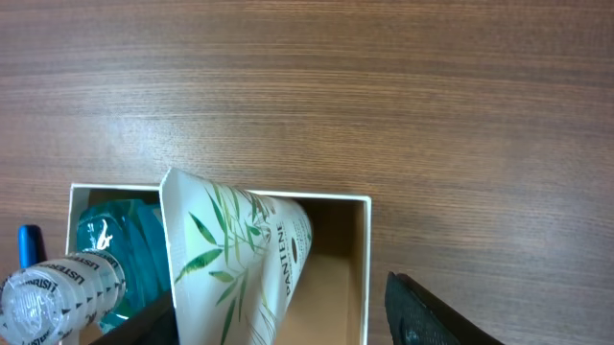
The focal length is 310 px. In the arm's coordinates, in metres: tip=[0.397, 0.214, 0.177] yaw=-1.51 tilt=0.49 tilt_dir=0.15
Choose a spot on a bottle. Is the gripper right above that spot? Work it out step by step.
Bottle: pixel (120, 229)
Spot straight below the gripper: (314, 222)
Offset right in the picture: about -0.096 m
Offset up in the picture: about 0.009 m, after correcting for the viewing angle (in raw pixels, the point is below the landing spot)
Picture right, in the arm's axes = (cos(yaw), sin(yaw)) = (cos(-1.51), sin(-1.51)) = (0.061, -0.998)
Picture up, in the arm's axes = (-sin(yaw), cos(yaw)) = (0.998, 0.061)
Move = offset right * picture right + offset up * picture up = -0.096 * (0.061, -0.998) + 0.009 * (0.998, 0.061) = (0.003, 0.096) m
Target = tip + move = (0.397, 0.214) + (0.003, 0.096) = (0.400, 0.310) m
Distance to move = sqrt(0.003^2 + 0.096^2) = 0.096 m
Lined up (within 0.02 m)? 0.096 >= 0.02, so no
